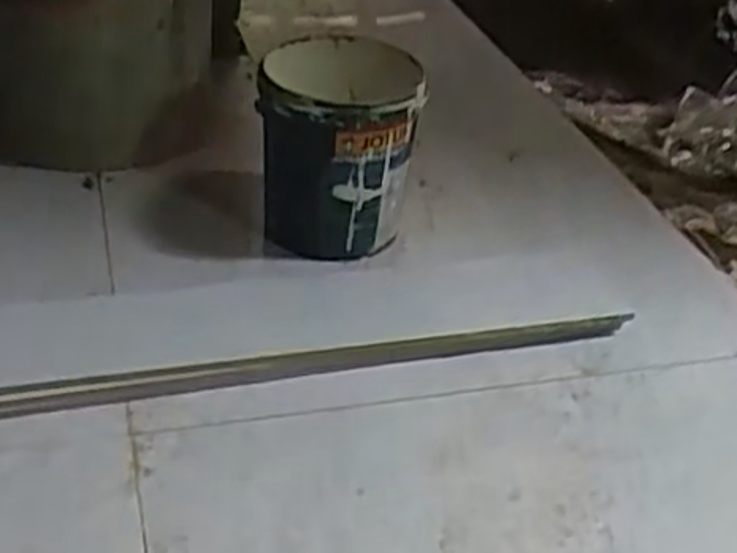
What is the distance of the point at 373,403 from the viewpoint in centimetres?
77.2

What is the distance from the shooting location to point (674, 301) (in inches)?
35.92

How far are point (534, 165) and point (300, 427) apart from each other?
566 millimetres

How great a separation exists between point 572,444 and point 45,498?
401 mm

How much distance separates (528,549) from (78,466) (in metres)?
0.331

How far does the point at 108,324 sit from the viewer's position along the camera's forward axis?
0.813 metres

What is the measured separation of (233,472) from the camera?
69.7 centimetres

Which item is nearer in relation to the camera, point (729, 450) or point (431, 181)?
point (729, 450)

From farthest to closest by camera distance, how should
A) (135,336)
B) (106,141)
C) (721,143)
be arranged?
(721,143), (106,141), (135,336)

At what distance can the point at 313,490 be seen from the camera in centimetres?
68.6

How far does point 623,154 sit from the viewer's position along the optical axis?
1274 millimetres

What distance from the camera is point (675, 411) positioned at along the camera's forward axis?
2.600 ft

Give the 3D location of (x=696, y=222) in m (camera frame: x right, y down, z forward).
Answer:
(0.388, -0.064, 1.139)

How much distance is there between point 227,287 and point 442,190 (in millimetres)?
347

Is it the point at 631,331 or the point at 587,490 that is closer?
the point at 587,490

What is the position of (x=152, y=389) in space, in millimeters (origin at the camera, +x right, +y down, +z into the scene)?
(-172, 90, 746)

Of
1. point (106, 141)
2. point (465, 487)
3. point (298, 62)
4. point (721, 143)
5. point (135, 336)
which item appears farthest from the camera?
point (721, 143)

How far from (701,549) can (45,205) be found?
0.730 m

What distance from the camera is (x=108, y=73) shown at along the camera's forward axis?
956 millimetres

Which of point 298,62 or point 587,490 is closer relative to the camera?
point 587,490

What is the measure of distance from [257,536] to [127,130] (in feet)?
1.771

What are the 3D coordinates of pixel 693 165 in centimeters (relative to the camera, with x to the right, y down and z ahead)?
(42.5, -14.5, 126.1)

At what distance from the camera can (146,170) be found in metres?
1.056
